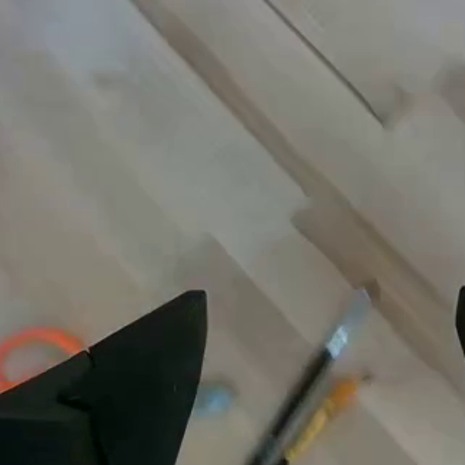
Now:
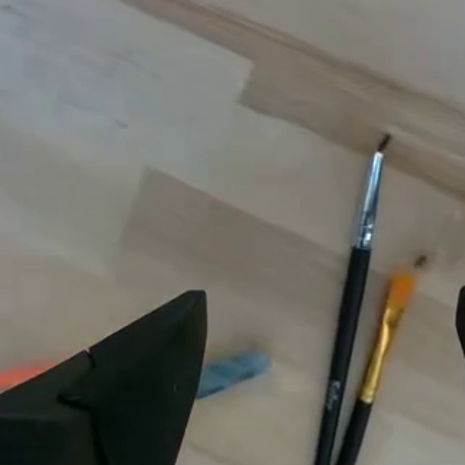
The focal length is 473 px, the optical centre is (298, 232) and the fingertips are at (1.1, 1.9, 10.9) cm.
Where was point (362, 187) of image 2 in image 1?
[345, 308]
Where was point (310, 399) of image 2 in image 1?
[248, 442]
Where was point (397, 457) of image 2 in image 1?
out of view
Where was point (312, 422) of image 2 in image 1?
[242, 461]
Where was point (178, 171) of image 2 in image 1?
[229, 244]
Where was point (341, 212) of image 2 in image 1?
[324, 318]
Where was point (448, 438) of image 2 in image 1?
out of view
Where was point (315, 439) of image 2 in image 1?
out of view
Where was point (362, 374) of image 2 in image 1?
[293, 439]
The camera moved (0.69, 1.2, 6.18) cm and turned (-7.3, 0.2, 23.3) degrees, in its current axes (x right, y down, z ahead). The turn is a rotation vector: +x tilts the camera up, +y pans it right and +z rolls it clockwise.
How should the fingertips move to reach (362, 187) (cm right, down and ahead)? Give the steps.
Same point in image 1: (345, 308)
Lens distortion: small
Corrected for the turn = (345, 308) rotated by (7.3, -0.2, -23.3) degrees = (357, 225)
Parallax in y = 225 - 187 = 38 px
Pixels from centre = 225 - 232 = -7 px
Depth = (focal length × move down - pixels from centre × move ahead) / parallax = (473 × 1.2 - (-7) × 6.18) / 38 = (567.6 - (-43.26)) / 38 = 610.86 / 38 = 16.1 cm
Right of the camera = (x - centre x) × depth / focal length = (362 - 298) × 16.1 / 473 = 2.2 cm
Down from the camera = (y - centre y) × depth / focal length = (187 - 232) × 16.1 / 473 = -1.5 cm
From the fingertips = (right, down, depth) - fingertips = (2.2, -1.5, 16.1) - (1.1, 1.9, 10.9) = (1.1, -3.4, 5.2) cm
Would the fingertips close on that exact spot? no
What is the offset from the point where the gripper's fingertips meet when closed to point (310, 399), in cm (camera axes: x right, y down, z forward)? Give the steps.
Same point in image 1: (248, 442)
Lens distortion: small, but the parallax is too slight for a reliable depth
Depth ≈ 17.3 cm
Right of the camera = (x - centre x) × depth / focal length = (310 - 298) × 17.3 / 473 = 0.4 cm
Down from the camera = (y - centre y) × depth / focal length = (399 - 232) × 17.3 / 473 = 6.1 cm
From the fingertips = (right, down, depth) - fingertips = (0.4, 6.1, 17.3) - (1.1, 1.9, 10.9) = (-0.7, 4.2, 6.4) cm
Would the fingertips close on that exact spot? no
